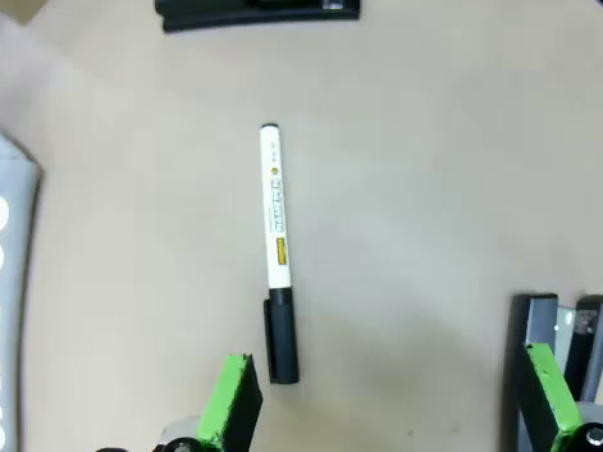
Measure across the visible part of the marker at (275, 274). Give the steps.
Real span ≈ 13.6 cm
Edge pixels: (264, 126), (284, 384)
Span in pixels = √((284 - 264)² + (384 - 126)²) = 259 px
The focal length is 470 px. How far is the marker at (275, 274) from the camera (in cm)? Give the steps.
Depth = focal length × real span / span in pixels = 470 × 13.6 / 259 = 24.7 cm
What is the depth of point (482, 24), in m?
0.27
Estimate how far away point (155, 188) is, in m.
0.24
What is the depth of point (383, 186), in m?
0.25
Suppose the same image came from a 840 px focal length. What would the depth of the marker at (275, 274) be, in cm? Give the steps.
Depth = focal length × real span / span in pixels = 840 × 13.6 / 259 = 44.1 cm
